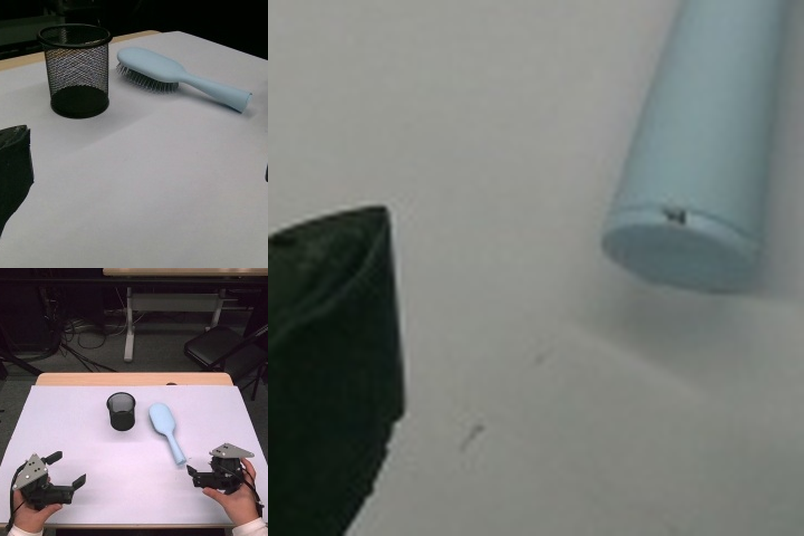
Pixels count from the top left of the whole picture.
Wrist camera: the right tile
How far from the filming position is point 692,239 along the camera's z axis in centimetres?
17.2

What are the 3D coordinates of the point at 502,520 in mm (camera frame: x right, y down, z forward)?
(-5, 45, 177)

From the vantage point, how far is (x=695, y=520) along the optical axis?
17.1 cm

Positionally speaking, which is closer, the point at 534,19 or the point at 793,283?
the point at 793,283

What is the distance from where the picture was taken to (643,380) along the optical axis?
0.18m

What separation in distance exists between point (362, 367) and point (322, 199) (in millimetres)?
137

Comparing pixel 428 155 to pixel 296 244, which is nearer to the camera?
pixel 296 244

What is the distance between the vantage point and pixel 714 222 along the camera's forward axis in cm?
16.8

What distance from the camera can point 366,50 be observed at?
0.24m

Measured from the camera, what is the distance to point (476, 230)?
208mm

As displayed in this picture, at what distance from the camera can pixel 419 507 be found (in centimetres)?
18.1

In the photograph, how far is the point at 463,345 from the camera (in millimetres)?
196

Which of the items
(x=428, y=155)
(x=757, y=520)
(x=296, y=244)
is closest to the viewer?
(x=296, y=244)

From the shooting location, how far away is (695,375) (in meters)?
0.18

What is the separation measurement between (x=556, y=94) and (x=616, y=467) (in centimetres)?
9.0

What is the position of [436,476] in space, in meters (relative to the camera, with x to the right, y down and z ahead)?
(-0.017, 0.038, 0.183)

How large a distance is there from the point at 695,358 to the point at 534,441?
34 millimetres

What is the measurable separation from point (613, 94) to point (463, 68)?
37 millimetres

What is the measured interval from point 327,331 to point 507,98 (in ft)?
0.50

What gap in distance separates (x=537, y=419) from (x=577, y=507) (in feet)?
0.06

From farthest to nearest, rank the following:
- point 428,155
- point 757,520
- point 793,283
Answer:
point 428,155 → point 793,283 → point 757,520

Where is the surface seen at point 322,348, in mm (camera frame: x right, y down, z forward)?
(-16, 6, 80)
